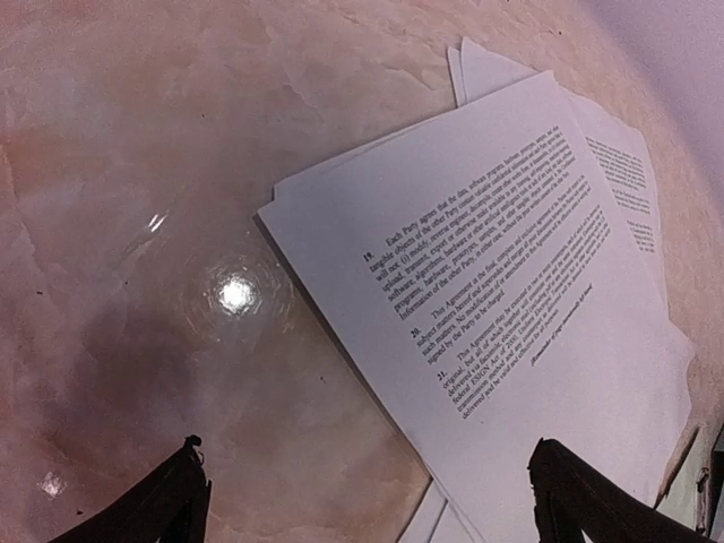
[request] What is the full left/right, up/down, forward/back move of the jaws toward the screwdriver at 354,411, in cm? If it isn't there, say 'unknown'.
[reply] unknown
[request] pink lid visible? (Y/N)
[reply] N.
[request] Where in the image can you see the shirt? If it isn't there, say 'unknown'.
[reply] unknown
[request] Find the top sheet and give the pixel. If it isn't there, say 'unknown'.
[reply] 509,284
